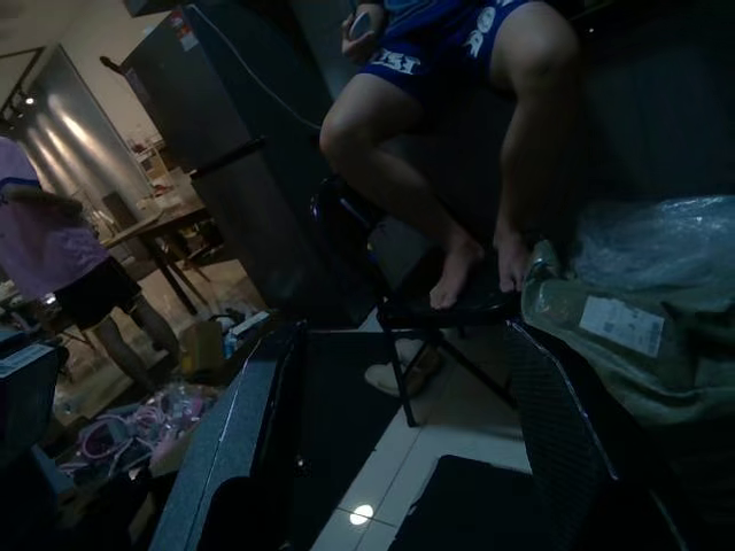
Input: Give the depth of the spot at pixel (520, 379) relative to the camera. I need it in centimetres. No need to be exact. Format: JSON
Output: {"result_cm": 10}
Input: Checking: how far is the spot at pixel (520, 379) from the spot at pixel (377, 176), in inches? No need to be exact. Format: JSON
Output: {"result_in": 37}
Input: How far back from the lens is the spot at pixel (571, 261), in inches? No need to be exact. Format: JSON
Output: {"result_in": 38}
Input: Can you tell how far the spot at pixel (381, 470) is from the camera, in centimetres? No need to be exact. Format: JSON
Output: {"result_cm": 120}
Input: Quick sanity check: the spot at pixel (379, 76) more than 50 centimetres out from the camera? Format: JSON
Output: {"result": true}
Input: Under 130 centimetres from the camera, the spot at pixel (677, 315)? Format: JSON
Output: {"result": true}
